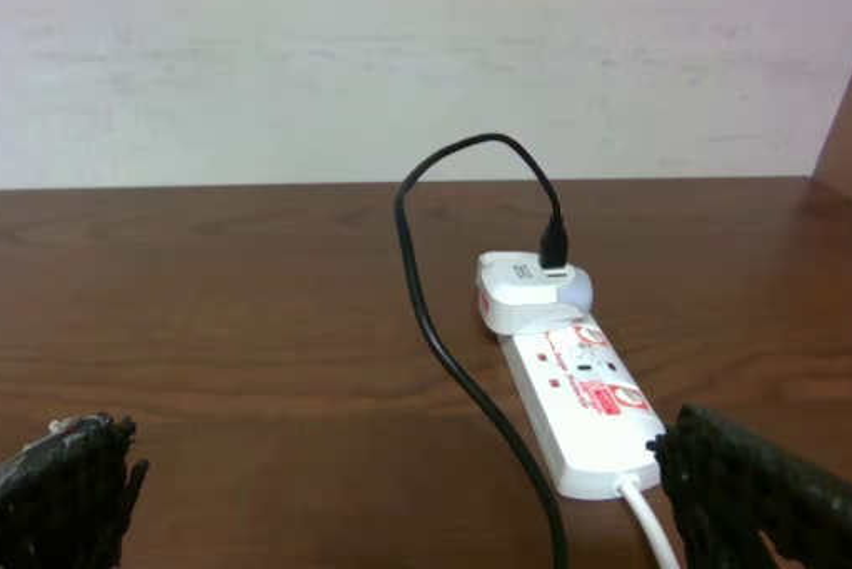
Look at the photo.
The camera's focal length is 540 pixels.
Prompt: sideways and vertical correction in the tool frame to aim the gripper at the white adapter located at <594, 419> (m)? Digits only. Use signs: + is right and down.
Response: (0.111, 0.123)

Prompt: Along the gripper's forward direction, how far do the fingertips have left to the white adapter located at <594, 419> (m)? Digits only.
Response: 0.157

